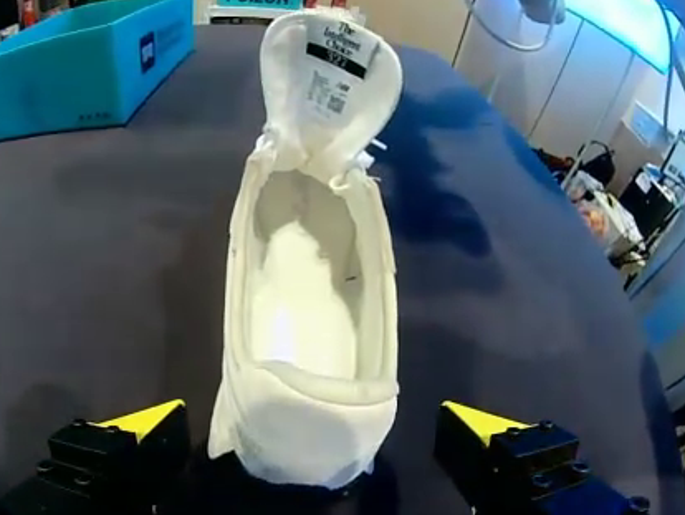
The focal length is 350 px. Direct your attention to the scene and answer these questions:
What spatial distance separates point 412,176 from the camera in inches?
15.11

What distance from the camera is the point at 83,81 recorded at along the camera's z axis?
0.979 ft

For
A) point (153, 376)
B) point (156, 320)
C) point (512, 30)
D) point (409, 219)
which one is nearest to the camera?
point (153, 376)

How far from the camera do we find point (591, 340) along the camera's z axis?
278mm

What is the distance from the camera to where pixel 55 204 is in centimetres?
25.6

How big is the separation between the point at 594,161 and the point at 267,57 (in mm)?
2778

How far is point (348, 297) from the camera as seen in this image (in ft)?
0.768

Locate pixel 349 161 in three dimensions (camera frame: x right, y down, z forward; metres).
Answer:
(0.004, -0.052, 0.184)

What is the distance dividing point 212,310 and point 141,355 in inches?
2.30

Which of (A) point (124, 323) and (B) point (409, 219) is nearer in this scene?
(A) point (124, 323)

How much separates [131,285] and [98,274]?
3.3 cm

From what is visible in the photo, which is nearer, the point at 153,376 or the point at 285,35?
the point at 285,35

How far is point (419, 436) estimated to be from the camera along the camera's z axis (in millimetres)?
195

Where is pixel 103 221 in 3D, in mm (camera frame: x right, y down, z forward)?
(-209, -35, 256)

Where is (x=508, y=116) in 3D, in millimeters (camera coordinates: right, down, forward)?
(1219, -1026, 2198)

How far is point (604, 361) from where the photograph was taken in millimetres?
263

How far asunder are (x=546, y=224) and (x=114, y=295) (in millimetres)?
465

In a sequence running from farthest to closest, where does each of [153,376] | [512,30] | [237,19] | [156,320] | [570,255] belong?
[512,30]
[237,19]
[570,255]
[156,320]
[153,376]

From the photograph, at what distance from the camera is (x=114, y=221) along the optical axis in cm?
25.8

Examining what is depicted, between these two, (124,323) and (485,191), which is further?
(485,191)

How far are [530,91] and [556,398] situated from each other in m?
2.493

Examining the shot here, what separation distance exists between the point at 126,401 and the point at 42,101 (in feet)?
1.360

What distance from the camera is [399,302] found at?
26.2 centimetres
